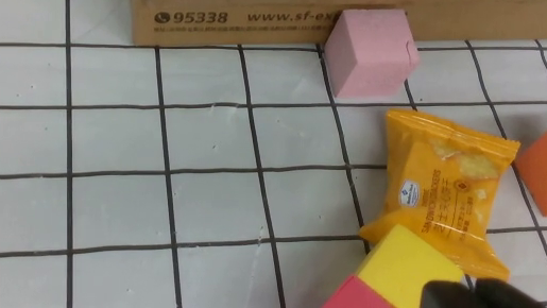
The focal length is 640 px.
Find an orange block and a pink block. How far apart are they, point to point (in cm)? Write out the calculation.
Orange block: pixel (539, 165), depth ≈ 36.3 cm
Pink block: pixel (372, 53), depth ≈ 35.6 cm
Offset in the image plane ≈ 11.3 cm
Depth offset = 36.3 - 35.6 = 0.7 cm
Total distance = √(offset in the image plane² + depth offset²) = √(11.3² + 0.7²) = 11.3 cm
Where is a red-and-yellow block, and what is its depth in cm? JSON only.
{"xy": [403, 263], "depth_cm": 29.3}
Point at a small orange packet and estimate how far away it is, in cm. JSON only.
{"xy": [447, 167], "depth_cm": 33.2}
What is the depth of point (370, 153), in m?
0.37
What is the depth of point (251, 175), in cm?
34.7
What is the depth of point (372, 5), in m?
0.37
